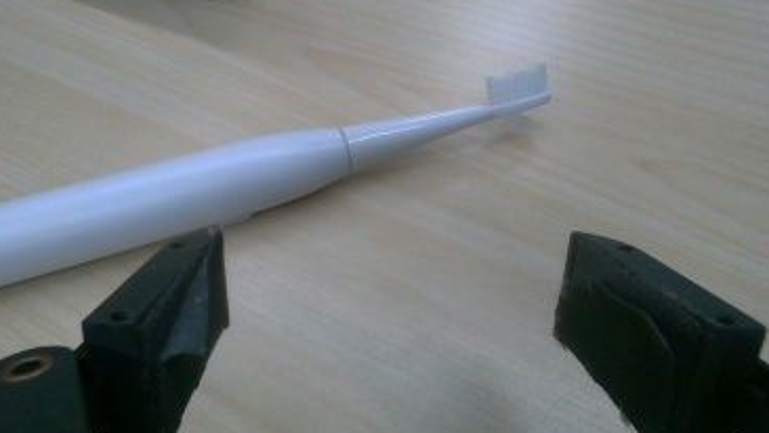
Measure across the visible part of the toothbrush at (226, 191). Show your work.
Physical size: about 2.5 cm
Opposite edges: (214, 149), (234, 219)
Apparent size = sqrt((234 - 214)^2 + (219 - 149)^2) = 73 px
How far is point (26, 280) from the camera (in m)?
0.154
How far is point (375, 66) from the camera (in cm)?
20.4
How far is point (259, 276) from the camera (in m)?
0.154
